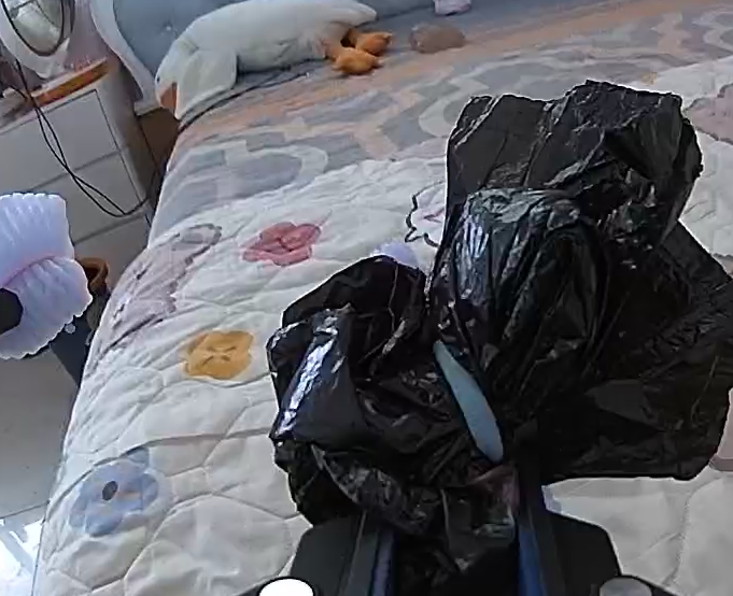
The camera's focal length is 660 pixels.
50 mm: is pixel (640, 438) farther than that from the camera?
Yes.
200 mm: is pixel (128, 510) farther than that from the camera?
Yes.
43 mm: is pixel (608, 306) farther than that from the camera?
Yes.
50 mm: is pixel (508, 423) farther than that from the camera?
Yes.
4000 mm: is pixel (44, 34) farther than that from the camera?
No.
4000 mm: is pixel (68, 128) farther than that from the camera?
No.
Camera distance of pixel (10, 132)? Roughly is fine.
1740 mm.
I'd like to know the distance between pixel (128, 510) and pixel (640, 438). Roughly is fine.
371 mm.
